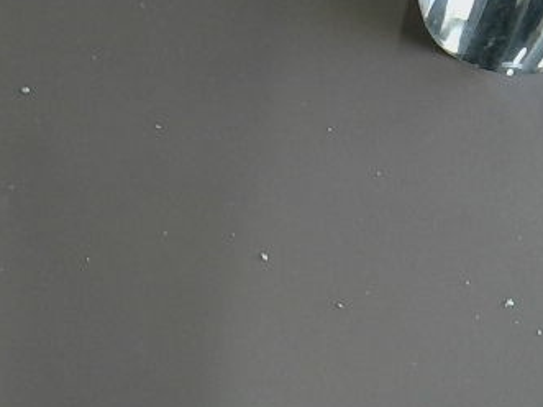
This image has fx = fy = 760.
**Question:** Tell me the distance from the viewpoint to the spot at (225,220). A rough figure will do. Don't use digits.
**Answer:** Thirty-one centimetres

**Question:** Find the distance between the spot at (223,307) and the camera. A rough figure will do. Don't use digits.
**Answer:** Thirty-two centimetres

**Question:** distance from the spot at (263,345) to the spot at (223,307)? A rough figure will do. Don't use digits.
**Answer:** Two centimetres

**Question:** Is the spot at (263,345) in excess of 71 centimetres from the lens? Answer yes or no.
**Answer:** No

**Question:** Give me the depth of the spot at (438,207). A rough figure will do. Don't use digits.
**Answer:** Thirty-one centimetres

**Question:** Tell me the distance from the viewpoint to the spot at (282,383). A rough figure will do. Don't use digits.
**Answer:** Thirty-two centimetres

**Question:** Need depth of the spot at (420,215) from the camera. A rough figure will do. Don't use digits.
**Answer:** Thirty-one centimetres

